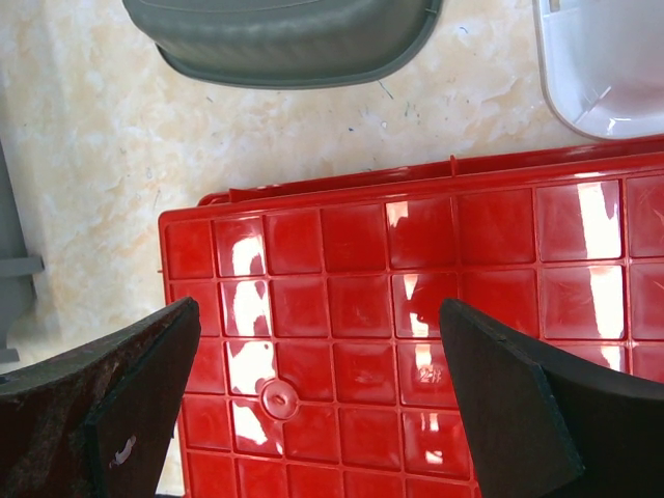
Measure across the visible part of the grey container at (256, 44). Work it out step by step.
Physical size ≈ 20.6 cm
Opposite edges: (157, 44), (423, 44)
Size in pixels = 423 − 157 = 266 px
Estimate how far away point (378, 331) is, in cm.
23.6
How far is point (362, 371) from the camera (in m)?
0.241
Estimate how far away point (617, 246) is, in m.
0.192
